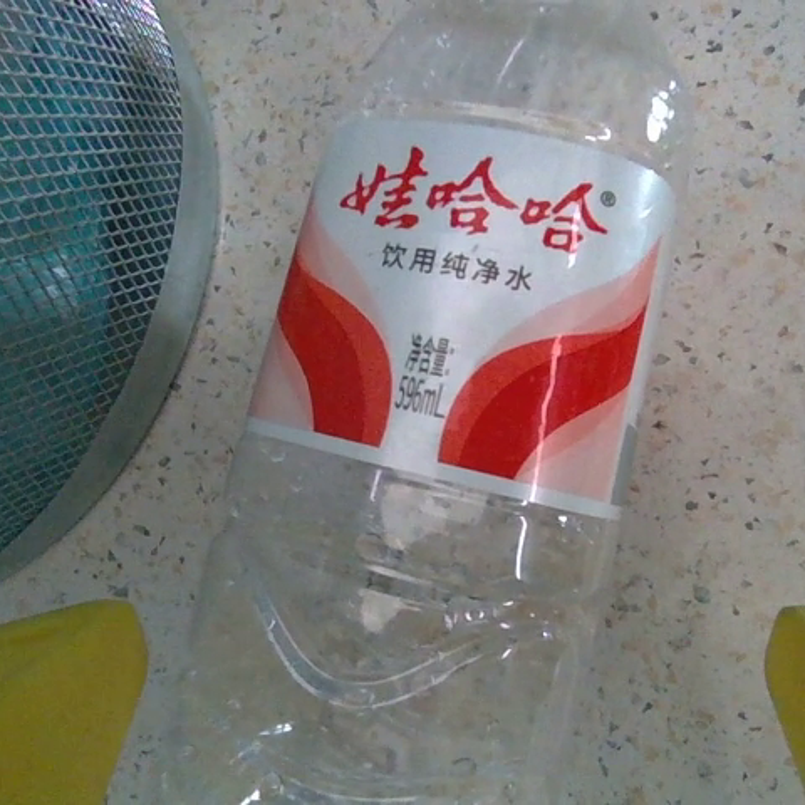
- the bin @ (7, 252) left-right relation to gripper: left
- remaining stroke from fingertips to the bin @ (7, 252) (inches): 1.9
